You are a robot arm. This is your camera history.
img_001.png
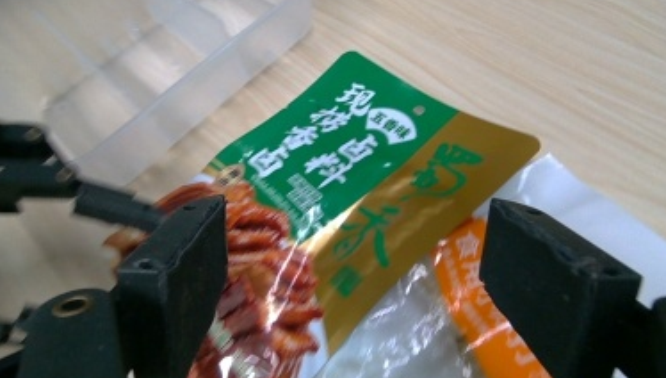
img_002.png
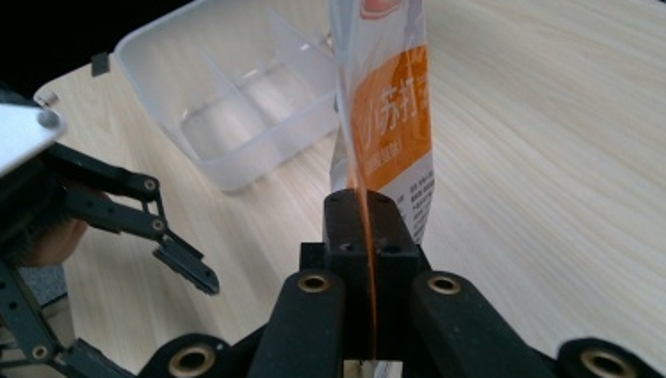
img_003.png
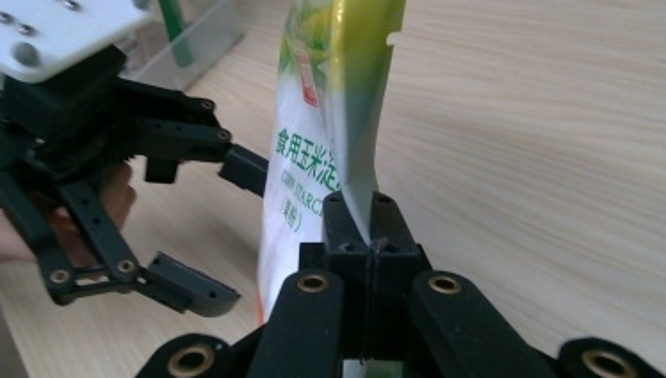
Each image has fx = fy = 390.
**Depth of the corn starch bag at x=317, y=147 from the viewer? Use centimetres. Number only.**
12.5

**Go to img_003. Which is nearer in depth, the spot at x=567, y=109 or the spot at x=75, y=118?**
spot at x=75, y=118

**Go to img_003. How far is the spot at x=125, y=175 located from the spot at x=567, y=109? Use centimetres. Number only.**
27.8

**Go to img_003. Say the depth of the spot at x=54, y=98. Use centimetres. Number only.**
14.4

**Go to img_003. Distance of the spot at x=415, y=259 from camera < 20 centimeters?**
yep

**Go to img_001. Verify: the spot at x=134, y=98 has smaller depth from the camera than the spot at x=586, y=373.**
nope

